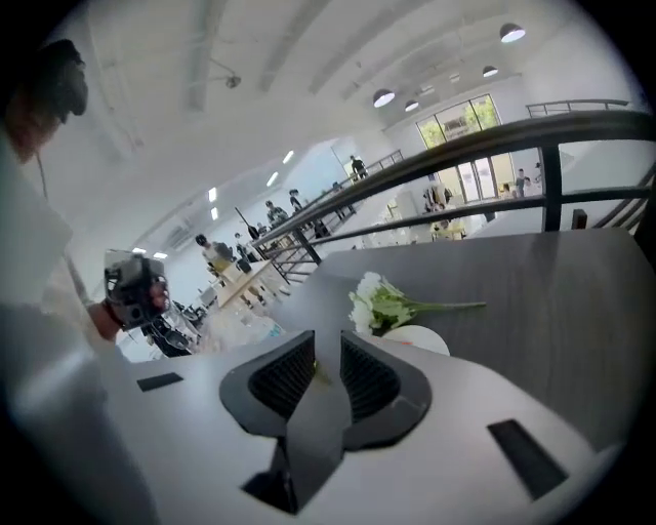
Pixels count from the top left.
Locate the plate and estimate the distance from the camera (m). (420, 337), 0.270 metres
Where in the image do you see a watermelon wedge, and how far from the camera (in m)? I can't spot any watermelon wedge.
I want to know how far the spot at pixel (363, 290) is from the spot at pixel (402, 280). Around 0.161 metres, point to point.
